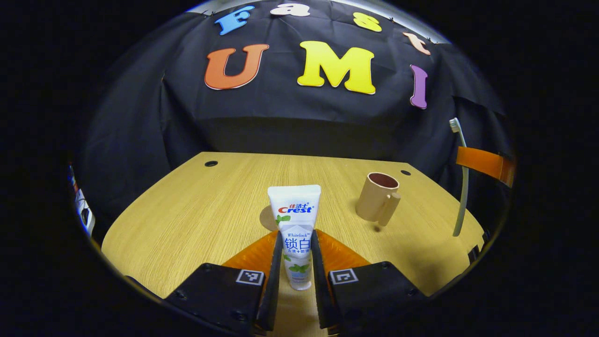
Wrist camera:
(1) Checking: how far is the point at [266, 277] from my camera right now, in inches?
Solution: 2.5
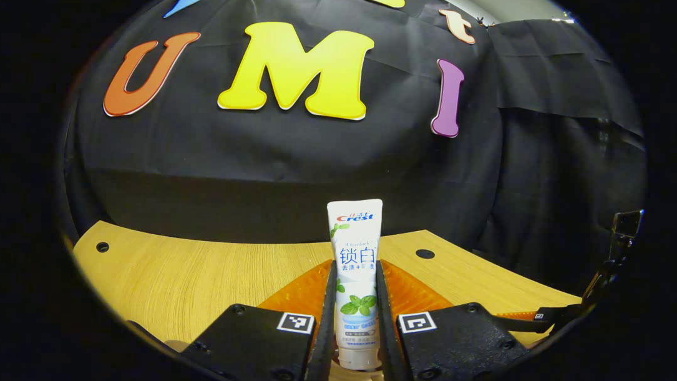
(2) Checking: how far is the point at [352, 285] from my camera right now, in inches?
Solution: 4.6
